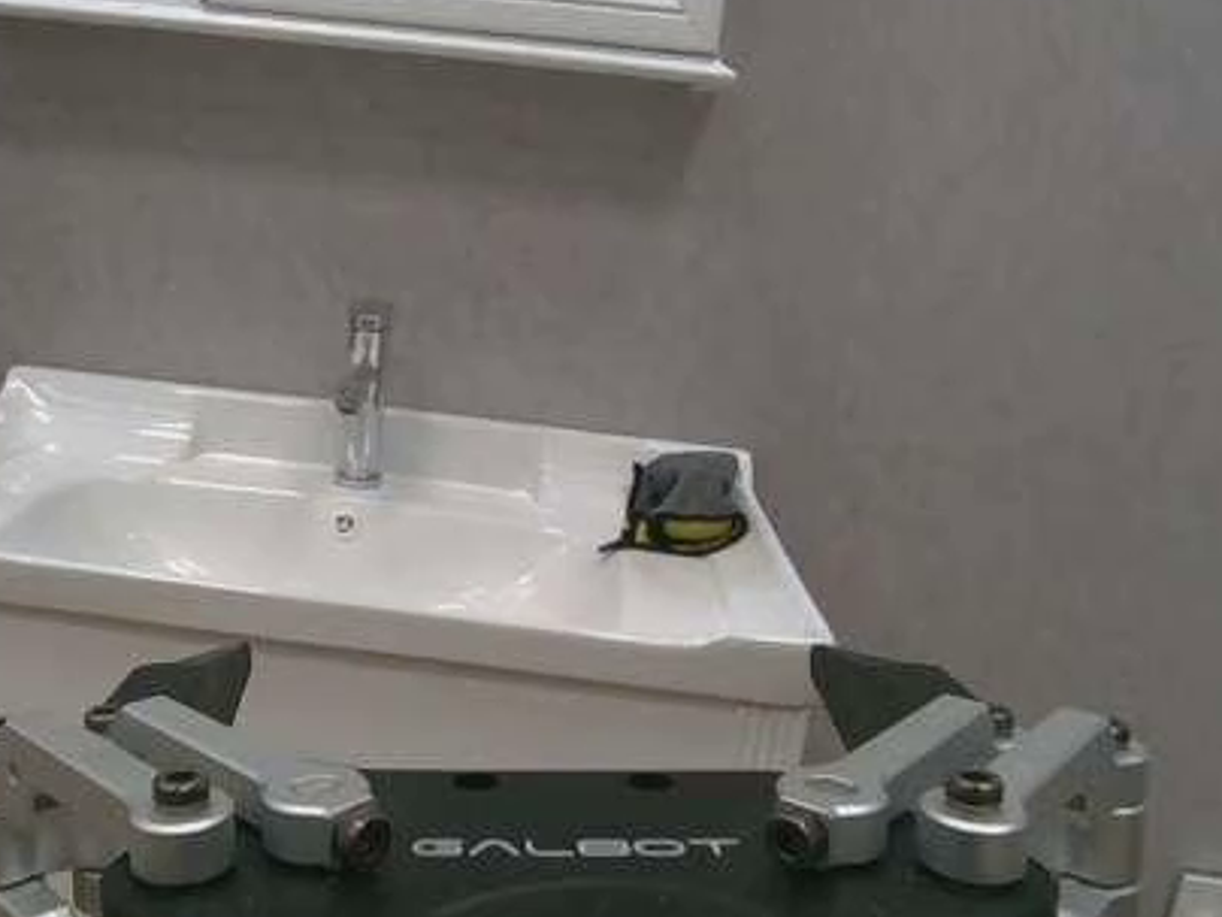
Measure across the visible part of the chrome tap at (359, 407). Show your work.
Physical span ≈ 18.9 cm
Edges: (355, 488), (365, 304)
Span in pixels = √((365 - 355)² + (488 - 304)²) = 184 px
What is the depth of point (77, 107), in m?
1.216
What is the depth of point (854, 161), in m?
1.166
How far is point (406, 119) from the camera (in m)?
1.193
